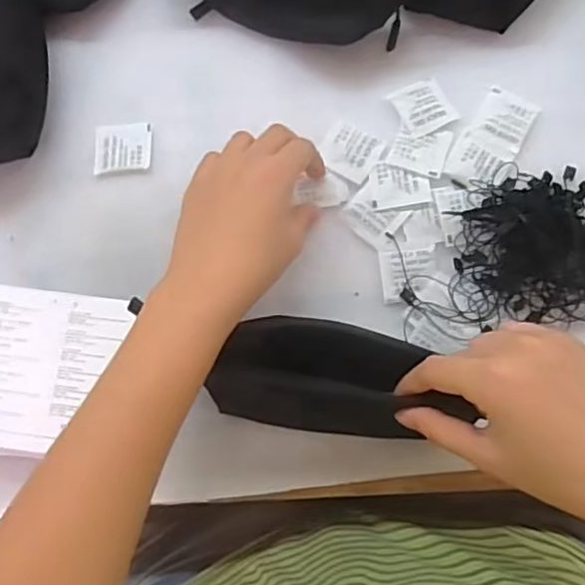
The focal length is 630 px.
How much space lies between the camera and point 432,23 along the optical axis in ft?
1.535

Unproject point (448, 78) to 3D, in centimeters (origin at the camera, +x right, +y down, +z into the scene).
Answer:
(11.6, -15.9, 45.8)

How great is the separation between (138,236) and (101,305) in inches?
2.69

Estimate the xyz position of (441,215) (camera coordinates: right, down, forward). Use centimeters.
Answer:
(10.5, -5.4, 43.6)

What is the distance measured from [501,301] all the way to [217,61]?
272 millimetres

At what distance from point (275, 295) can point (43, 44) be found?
0.252 m

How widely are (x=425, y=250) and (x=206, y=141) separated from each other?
17.7 cm

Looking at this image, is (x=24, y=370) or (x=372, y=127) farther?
(x=372, y=127)

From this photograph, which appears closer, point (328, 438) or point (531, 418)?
point (531, 418)

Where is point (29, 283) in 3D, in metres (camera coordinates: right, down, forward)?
(-0.187, -0.007, 0.458)

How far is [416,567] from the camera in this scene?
392 millimetres

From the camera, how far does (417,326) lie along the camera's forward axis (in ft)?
1.389

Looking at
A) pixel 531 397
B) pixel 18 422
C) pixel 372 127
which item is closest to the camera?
pixel 531 397

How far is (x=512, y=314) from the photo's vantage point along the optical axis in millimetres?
416

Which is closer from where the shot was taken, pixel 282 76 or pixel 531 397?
pixel 531 397

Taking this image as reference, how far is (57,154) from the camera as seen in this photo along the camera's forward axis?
18.17 inches

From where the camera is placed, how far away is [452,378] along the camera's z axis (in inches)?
12.23

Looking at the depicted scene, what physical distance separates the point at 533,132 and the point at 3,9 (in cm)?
39.2

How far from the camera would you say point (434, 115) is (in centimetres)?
45.2

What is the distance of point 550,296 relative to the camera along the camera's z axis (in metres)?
0.409

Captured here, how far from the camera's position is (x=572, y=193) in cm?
43.4

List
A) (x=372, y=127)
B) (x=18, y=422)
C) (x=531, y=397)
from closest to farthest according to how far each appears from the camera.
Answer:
(x=531, y=397), (x=18, y=422), (x=372, y=127)

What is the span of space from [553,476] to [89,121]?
0.383 metres
